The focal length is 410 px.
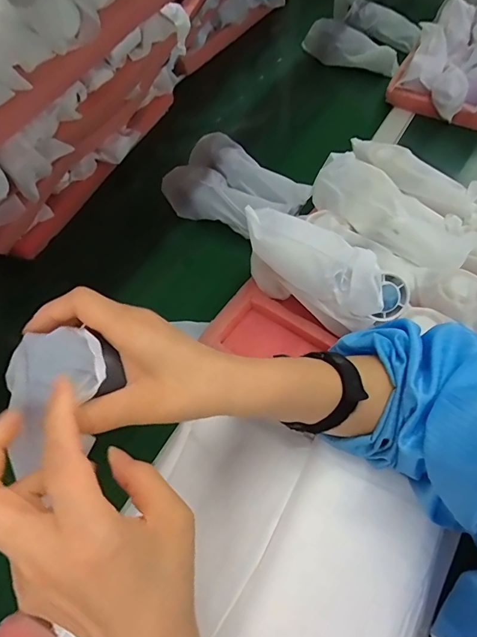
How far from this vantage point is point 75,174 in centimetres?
64.8

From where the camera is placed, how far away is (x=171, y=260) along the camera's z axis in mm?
794

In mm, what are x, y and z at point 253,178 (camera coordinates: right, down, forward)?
(23, -204, 610)

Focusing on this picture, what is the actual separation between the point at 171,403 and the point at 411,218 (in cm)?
38.0

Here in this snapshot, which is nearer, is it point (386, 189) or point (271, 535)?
point (271, 535)

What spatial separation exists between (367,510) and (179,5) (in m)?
0.79

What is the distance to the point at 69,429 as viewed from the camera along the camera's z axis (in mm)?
199

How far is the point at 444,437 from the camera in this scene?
11.21 inches

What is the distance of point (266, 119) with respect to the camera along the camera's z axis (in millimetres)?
1158

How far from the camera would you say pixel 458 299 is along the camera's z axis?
0.43 m

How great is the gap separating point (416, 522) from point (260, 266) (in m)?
0.31

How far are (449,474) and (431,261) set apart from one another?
265mm

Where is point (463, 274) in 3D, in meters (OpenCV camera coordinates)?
(0.254, -0.049, 0.453)

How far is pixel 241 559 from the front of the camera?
34.1 centimetres

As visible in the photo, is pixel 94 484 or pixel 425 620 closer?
pixel 94 484

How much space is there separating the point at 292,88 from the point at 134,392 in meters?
0.99

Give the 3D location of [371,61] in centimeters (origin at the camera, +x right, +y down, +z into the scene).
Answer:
(26.0, -49.7, 80.7)

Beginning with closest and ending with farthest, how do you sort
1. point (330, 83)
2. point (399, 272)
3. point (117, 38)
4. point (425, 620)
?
point (425, 620) → point (399, 272) → point (117, 38) → point (330, 83)

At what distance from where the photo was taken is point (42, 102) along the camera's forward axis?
49.7cm

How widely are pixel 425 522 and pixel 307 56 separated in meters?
0.90

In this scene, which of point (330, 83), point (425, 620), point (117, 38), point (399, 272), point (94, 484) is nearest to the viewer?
point (94, 484)

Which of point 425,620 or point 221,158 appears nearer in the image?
point 425,620

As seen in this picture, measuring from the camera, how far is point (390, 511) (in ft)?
1.16
